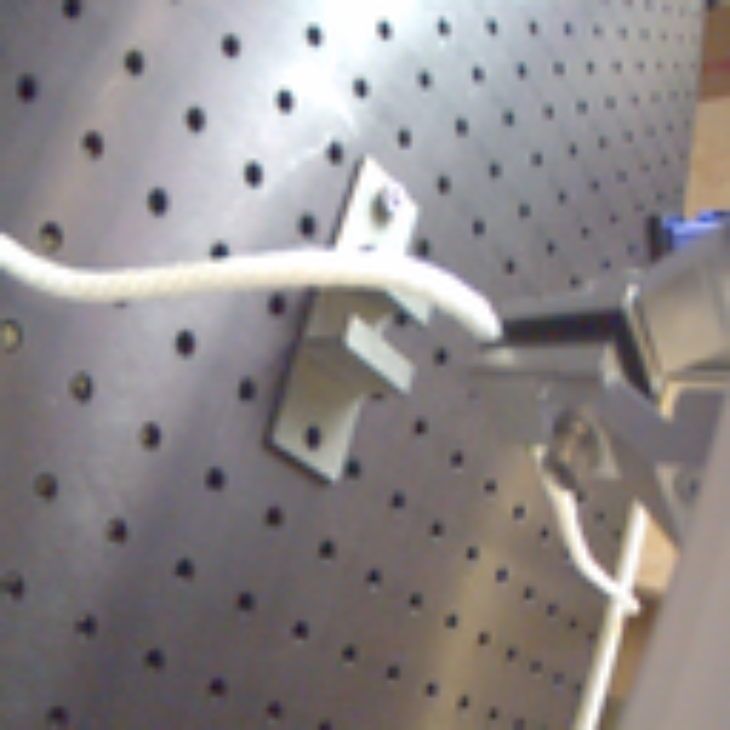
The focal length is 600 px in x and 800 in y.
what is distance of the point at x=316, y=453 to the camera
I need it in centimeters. 21.0
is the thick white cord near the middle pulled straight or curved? curved
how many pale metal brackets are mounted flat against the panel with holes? just one
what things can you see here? a metal panel full of holes, a pale metal bracket, white cords, some grey metal hardware and a bit of something blue.
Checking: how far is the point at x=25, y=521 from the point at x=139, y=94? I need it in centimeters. 10.5
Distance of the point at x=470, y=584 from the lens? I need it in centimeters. 26.4
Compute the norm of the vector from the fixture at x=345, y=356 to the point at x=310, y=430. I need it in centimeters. 3.2
